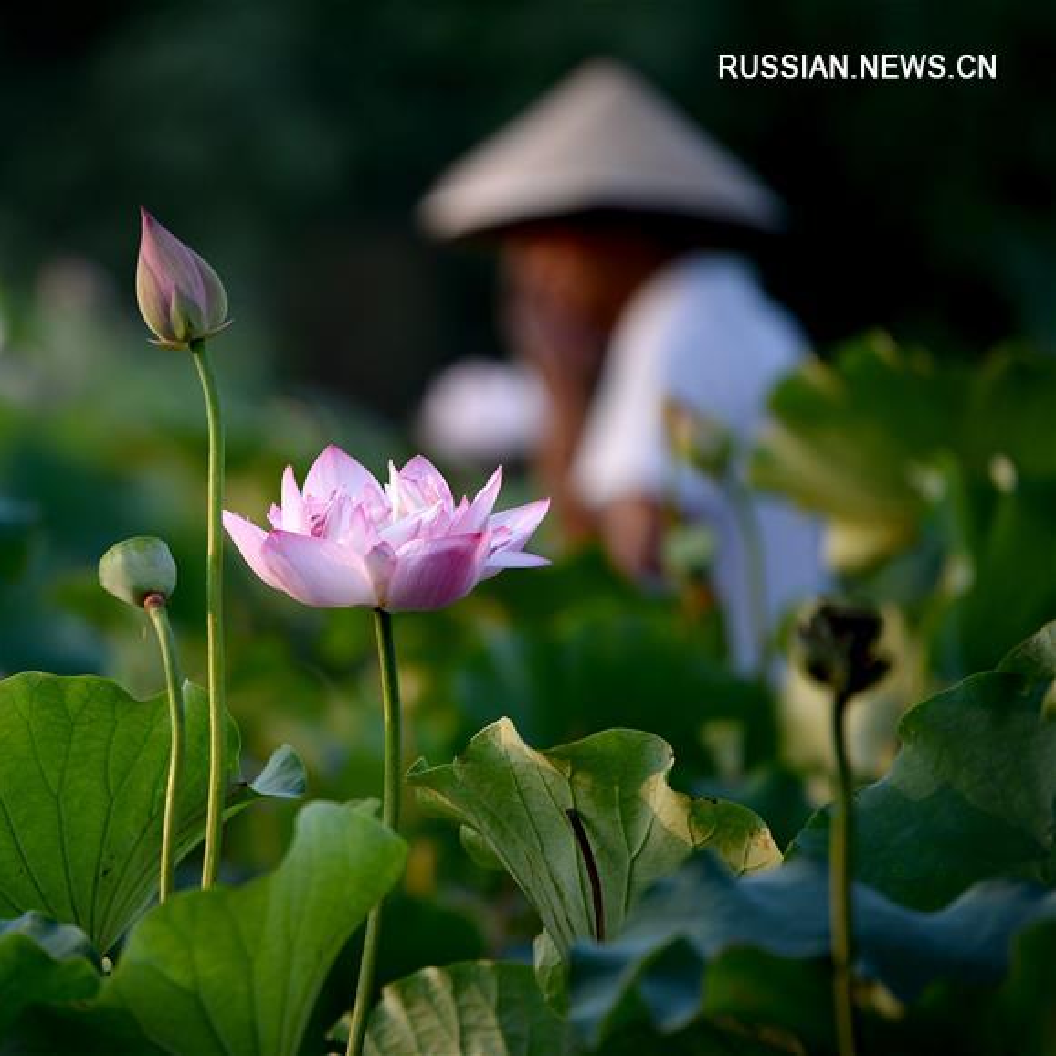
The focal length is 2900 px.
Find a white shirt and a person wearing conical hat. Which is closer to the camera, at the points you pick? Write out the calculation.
White shirt: pixel (718, 382), depth ≈ 351.1 cm
Person wearing conical hat: pixel (638, 324), depth ≈ 402.5 cm
Comparison: 351.1 < 402.5
Closer: white shirt
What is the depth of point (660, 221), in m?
4.272
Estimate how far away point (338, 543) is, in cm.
156.1
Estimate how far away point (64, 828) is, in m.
1.621
